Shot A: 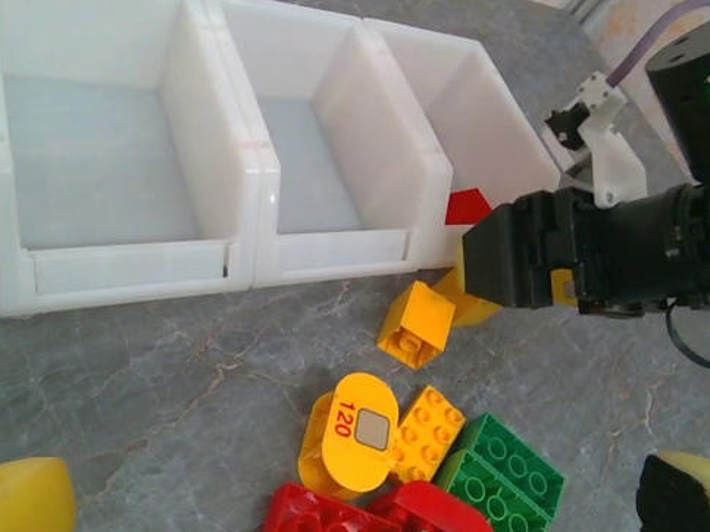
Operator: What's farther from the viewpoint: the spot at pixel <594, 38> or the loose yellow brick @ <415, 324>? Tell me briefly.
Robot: My answer is the spot at pixel <594, 38>.
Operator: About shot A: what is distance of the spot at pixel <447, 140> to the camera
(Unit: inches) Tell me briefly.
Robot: Somewhere near 19.9 in.
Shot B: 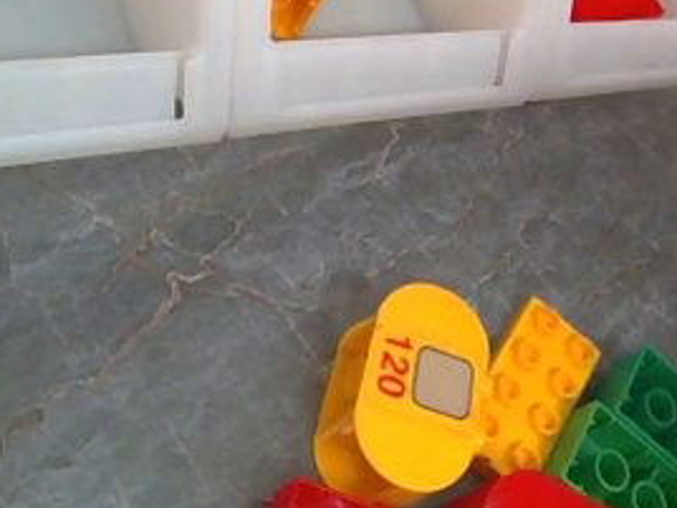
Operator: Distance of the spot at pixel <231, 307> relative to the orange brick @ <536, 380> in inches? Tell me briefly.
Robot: roughly 4.2 in
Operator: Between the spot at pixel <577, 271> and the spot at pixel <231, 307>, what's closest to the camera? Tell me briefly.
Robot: The closer one is the spot at pixel <231, 307>.
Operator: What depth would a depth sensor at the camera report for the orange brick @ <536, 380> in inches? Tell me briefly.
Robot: Approximately 13.2 in.
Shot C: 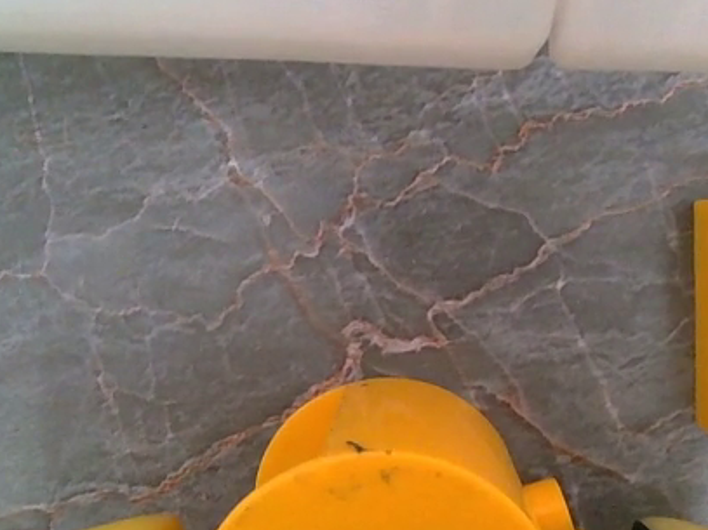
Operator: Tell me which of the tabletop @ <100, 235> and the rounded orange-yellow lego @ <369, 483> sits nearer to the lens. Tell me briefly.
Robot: The nearer one is the rounded orange-yellow lego.
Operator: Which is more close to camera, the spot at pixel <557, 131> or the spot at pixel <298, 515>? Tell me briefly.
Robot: The spot at pixel <298, 515>, by the look of it.
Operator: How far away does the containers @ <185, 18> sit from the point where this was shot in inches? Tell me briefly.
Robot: Looks like 2.6 in.
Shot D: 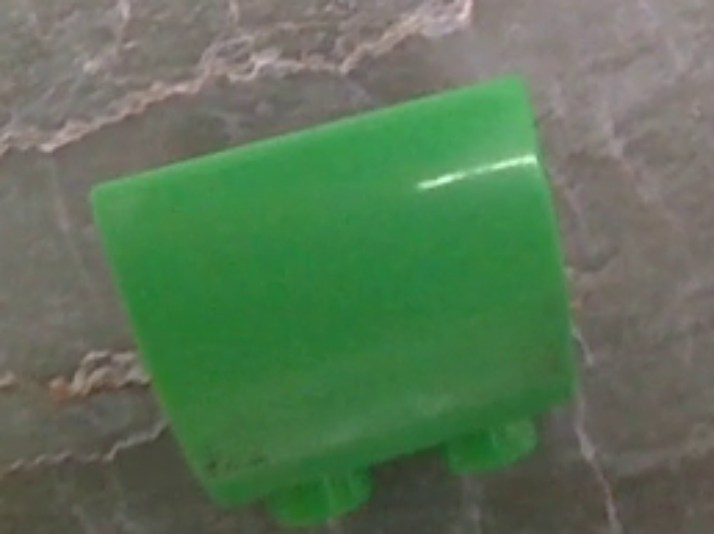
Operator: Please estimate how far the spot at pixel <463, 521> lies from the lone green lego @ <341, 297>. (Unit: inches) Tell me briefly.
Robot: ~1.6 in
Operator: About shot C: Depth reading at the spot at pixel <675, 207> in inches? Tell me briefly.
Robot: That's 3.6 in.
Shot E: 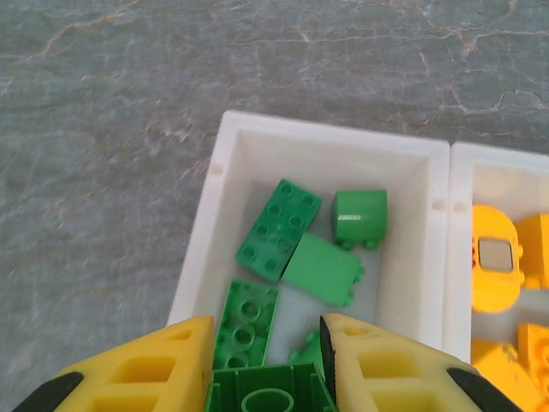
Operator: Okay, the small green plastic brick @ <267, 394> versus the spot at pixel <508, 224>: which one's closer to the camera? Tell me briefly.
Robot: The small green plastic brick @ <267, 394> is nearer.
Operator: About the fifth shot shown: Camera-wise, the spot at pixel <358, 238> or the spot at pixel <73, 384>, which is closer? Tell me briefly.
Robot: The spot at pixel <73, 384> is closer to the camera.
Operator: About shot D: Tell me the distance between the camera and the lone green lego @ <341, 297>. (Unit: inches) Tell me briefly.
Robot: It's 3.2 in away.
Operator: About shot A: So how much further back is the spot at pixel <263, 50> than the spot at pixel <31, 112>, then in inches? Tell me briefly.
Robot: About 2.3 in further away.
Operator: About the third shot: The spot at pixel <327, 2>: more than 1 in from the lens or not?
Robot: Yes.
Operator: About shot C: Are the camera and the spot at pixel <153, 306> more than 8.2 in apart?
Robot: No.
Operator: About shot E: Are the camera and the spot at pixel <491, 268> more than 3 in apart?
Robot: Yes.
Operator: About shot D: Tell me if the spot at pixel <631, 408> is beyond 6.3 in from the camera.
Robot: No.
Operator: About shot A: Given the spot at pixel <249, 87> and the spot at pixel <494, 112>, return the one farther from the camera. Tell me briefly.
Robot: the spot at pixel <494, 112>
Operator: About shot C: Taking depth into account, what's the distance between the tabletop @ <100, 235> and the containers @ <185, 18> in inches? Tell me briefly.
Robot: Around 1.7 in, point to point.
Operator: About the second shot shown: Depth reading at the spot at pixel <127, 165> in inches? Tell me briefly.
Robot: That's 12.6 in.
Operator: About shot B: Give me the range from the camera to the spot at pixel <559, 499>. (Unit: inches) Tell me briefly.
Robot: Somewhere near 11.6 in.
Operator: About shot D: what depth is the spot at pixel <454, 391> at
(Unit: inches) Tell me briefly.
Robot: The spot at pixel <454, 391> sits about 3.5 in away.
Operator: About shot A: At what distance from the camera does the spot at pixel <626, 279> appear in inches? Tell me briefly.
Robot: 11.9 in, roughly.
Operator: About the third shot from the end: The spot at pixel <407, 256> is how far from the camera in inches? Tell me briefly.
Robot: It's roughly 3.8 in from the lens.
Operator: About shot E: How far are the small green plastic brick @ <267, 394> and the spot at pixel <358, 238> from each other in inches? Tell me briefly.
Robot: roughly 5.9 in
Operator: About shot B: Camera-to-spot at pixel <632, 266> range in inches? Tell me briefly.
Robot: The spot at pixel <632, 266> sits about 15.3 in away.
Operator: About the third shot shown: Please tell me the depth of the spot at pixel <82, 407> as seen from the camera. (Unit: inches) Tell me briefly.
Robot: Around 4.0 in.
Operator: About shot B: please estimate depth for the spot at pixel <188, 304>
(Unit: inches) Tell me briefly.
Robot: About 12.2 in.
